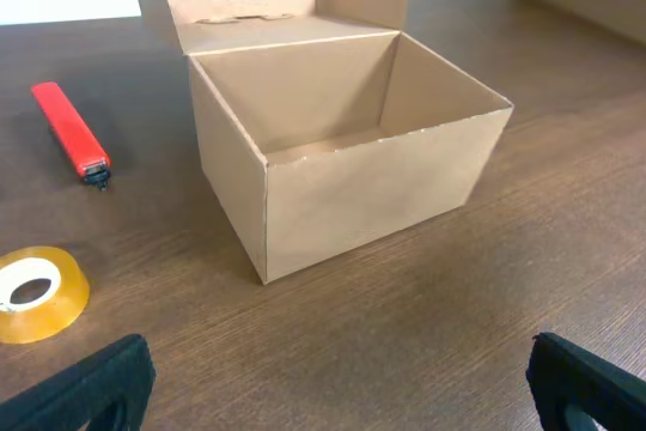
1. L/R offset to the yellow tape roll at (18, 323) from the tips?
Looks like 6.9 inches to the left.
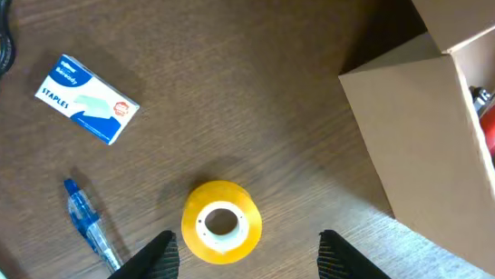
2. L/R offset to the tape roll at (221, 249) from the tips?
Looks like 0.8 inches to the left.
